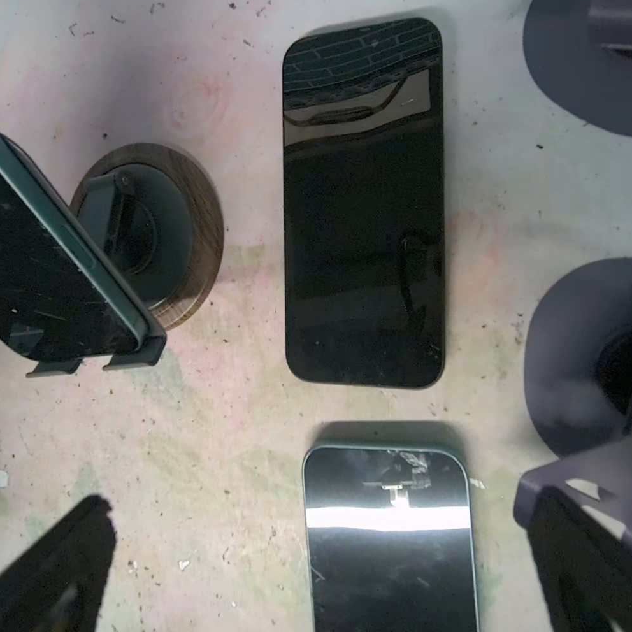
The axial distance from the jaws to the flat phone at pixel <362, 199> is 122 mm.
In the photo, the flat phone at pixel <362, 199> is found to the right of the gripper.
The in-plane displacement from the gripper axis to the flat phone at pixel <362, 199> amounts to 24 mm to the right and 26 mm up.
